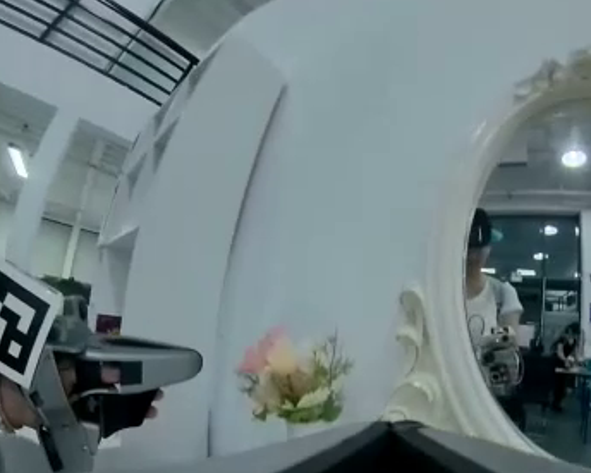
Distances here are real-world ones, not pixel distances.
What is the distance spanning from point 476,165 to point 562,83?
8.63 inches

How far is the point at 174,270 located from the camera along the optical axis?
0.662 m

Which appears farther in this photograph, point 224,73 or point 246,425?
point 224,73

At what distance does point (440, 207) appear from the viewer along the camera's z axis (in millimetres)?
344

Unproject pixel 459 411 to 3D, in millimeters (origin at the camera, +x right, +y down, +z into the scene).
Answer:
(185, 211, 221)

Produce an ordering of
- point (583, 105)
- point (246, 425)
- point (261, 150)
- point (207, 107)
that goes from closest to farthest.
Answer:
point (583, 105), point (246, 425), point (207, 107), point (261, 150)

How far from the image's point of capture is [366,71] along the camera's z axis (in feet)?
2.174

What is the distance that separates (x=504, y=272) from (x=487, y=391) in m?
0.177

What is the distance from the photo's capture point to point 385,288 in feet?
1.332

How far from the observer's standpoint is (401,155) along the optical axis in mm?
478

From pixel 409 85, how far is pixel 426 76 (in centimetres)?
4.4

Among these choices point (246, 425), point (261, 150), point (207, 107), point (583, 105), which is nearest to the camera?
point (583, 105)

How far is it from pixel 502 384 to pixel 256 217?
2.226ft

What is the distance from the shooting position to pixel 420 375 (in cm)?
28.4

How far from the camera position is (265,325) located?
58.5 cm

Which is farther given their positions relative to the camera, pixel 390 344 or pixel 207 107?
pixel 207 107

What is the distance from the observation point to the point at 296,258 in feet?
1.903

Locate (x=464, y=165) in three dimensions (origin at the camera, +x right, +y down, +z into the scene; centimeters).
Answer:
(24.5, -11.9, 33.8)

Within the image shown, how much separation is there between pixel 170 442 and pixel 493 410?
75.6cm

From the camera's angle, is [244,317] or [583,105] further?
[244,317]

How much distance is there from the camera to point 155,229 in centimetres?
64.1

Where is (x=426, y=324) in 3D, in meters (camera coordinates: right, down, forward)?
(0.167, 0.113, 0.293)

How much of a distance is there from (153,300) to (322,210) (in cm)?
44.4
